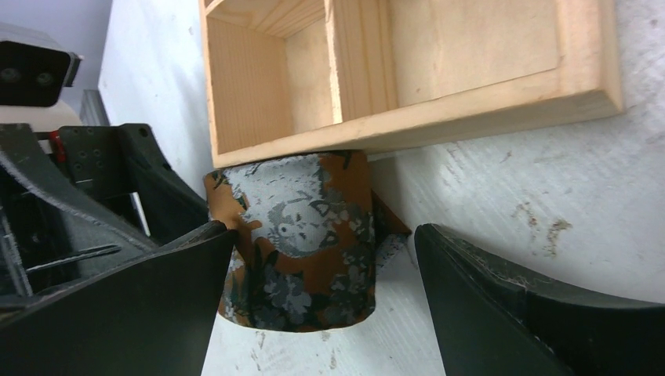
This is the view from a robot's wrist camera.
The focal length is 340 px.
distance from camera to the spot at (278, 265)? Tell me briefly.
About 5.2 inches from the camera.
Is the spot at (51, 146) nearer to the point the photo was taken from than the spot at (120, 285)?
no
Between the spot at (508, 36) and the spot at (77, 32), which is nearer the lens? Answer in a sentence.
It's the spot at (508, 36).
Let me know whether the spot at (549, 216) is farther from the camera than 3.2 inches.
yes
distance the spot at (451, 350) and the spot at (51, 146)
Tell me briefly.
approx 9.6 inches
